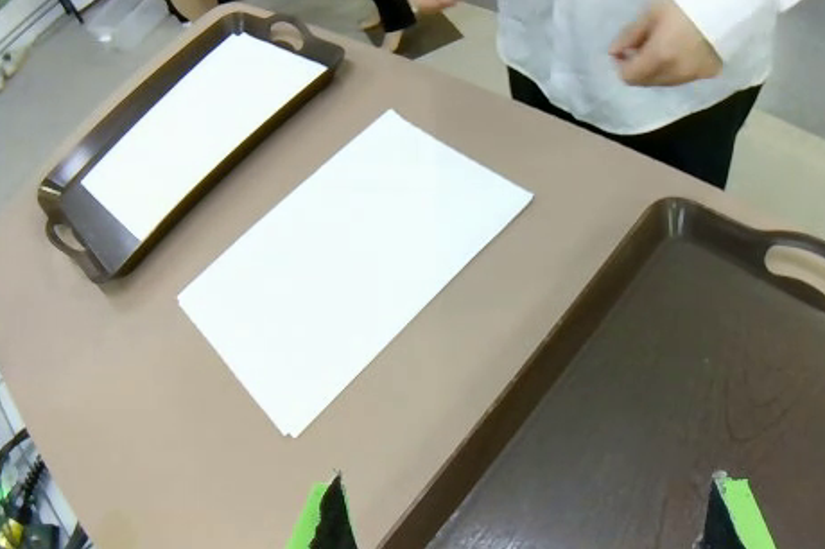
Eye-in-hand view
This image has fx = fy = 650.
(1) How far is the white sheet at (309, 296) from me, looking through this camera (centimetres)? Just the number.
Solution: 60.5
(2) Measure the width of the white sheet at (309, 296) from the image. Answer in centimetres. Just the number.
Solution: 30.8
